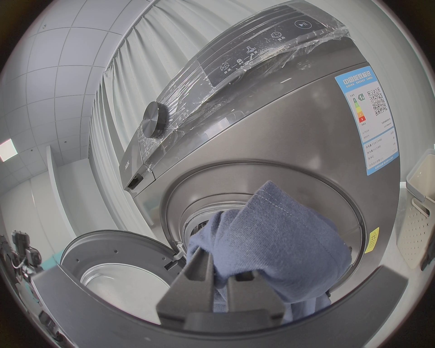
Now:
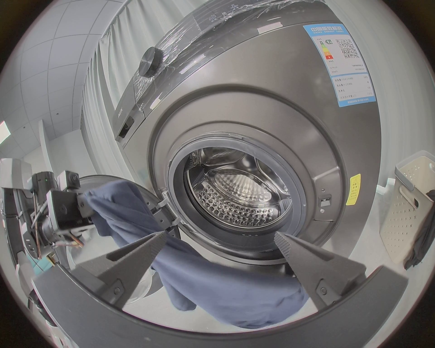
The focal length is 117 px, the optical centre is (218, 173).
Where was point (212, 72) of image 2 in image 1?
[229, 143]
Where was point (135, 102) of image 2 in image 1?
[143, 162]
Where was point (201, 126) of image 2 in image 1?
[218, 195]
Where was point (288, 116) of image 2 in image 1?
[314, 188]
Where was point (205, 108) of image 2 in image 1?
[222, 179]
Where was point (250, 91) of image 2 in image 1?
[274, 165]
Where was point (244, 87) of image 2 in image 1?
[267, 161]
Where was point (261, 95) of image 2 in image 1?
[285, 169]
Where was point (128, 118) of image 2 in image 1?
[136, 175]
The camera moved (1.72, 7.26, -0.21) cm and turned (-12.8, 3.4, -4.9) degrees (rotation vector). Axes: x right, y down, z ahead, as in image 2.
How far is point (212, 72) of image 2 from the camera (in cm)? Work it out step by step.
Same point in image 1: (229, 143)
Lens distortion: too large to triangulate
Estimated depth ≈ 13.0 cm
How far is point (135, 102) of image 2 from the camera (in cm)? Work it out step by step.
Same point in image 1: (143, 162)
Lens distortion: too large to triangulate
Estimated depth ≈ 19.9 cm
